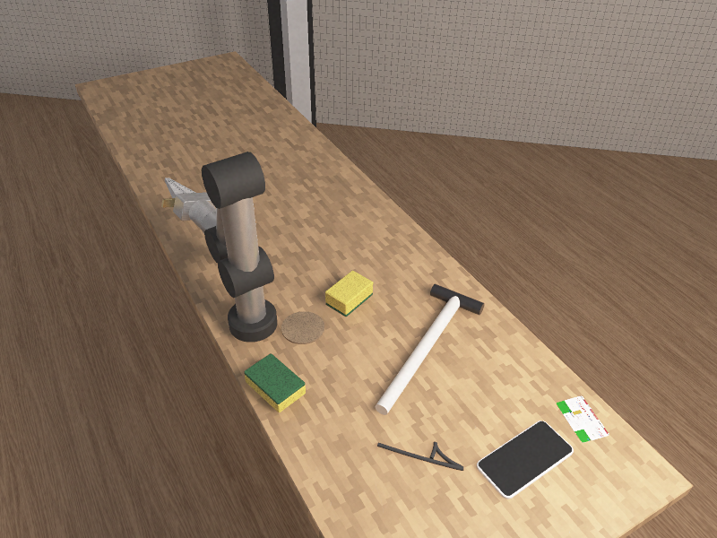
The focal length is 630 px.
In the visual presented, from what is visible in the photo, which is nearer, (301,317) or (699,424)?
(301,317)

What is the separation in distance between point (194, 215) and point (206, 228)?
5.3 cm

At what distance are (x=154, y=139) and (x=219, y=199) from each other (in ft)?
2.971

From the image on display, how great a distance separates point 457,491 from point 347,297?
438 mm

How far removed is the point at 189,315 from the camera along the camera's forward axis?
2.348 m

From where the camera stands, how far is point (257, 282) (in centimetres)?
114.0

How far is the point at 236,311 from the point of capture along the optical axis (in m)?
1.235

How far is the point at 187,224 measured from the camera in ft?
4.910

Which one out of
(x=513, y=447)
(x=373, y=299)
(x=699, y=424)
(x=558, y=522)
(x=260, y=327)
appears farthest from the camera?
(x=699, y=424)

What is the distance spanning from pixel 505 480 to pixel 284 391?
39.5 cm

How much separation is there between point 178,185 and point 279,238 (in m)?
0.251

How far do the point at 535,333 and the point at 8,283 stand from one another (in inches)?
79.67

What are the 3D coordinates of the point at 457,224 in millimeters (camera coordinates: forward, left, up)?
(2782, -436, 195)

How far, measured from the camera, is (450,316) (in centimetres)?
125.5

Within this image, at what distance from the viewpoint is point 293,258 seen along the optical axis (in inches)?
55.49

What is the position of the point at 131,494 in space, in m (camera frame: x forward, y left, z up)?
(1.813, 0.652, -0.647)

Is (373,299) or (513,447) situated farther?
(373,299)

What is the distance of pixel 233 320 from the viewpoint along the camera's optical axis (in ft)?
3.994

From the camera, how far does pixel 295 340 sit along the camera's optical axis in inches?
48.15

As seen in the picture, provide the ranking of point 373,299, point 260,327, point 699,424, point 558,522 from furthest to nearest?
point 699,424 > point 373,299 > point 260,327 > point 558,522

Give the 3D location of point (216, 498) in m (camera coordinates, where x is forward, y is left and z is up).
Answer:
(1.807, 0.406, -0.658)

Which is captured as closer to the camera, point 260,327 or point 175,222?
point 260,327

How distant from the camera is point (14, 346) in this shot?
7.293 feet
